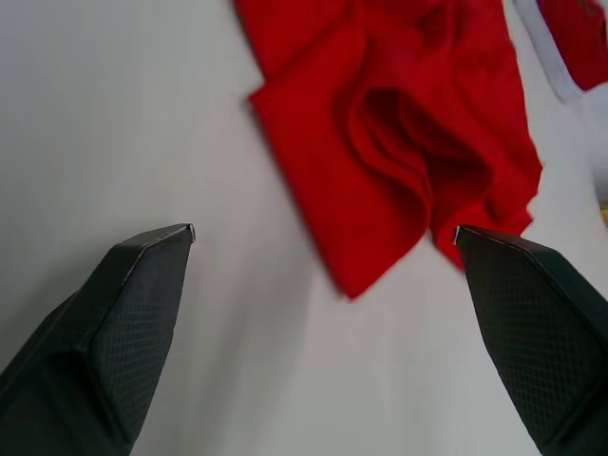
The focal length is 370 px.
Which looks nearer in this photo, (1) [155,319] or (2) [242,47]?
(1) [155,319]

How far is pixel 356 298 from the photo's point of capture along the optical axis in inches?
5.37

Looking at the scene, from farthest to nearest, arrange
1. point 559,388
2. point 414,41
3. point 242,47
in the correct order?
point 414,41 > point 242,47 > point 559,388

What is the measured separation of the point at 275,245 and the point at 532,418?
0.267 feet

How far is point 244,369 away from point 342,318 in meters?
0.04

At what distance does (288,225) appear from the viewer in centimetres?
12.9

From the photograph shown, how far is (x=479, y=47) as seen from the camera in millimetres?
252

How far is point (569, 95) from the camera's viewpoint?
0.44 m

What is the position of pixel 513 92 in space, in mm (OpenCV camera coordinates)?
(157, -100, 278)

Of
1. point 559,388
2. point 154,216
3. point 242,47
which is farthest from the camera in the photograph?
point 242,47

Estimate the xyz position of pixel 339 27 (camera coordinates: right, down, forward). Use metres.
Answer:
(0.016, -0.091, 0.170)

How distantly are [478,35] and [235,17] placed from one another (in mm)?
183

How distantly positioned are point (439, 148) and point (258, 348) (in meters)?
0.11

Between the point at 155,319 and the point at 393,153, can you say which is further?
the point at 393,153

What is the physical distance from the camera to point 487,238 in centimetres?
8.3

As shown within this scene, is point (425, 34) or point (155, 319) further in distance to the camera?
point (425, 34)

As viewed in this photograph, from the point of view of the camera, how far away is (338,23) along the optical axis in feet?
0.57

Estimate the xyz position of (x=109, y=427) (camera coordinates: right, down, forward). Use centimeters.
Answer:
(-3.3, 3.4, 6.1)

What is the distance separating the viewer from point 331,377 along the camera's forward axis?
120 millimetres

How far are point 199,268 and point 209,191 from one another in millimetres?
24

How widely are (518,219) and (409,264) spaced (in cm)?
12.1

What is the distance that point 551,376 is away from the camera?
0.208 ft

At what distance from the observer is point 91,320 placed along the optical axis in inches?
2.22
